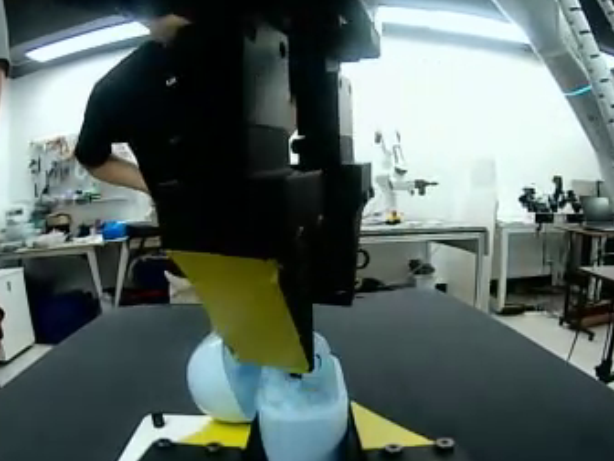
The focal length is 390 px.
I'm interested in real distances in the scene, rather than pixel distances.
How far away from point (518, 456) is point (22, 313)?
3033 mm

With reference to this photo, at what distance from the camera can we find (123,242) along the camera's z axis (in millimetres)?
2535

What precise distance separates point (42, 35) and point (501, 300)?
4.488 m

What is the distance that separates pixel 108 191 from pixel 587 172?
14.809 feet

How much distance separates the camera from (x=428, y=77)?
303.6 centimetres

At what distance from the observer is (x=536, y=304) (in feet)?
9.404

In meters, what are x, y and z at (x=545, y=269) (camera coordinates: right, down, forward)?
(2.248, 0.329, 3.131)

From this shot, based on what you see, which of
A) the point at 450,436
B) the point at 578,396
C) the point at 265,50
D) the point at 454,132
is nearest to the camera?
the point at 265,50

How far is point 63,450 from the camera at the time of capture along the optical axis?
0.244m

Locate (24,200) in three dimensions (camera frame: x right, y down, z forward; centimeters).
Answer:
(-267.7, -34.8, 295.1)

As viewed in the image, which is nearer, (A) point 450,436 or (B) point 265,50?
(B) point 265,50

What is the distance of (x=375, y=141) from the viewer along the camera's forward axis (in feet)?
9.935

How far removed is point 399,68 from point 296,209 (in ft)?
11.020

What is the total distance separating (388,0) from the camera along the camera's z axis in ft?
8.480

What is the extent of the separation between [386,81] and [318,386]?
3.278 m

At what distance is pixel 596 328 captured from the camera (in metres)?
2.219

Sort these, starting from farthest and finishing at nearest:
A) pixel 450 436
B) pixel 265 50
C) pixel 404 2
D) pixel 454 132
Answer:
1. pixel 454 132
2. pixel 404 2
3. pixel 450 436
4. pixel 265 50

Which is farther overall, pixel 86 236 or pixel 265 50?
pixel 86 236

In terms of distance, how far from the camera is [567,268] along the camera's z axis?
2.852 metres

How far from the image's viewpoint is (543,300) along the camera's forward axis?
9.608 feet

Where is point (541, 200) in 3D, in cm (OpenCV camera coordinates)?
(187.5, -27.7, 268.2)

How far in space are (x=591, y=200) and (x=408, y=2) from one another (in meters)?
2.052

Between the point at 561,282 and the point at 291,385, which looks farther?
the point at 561,282
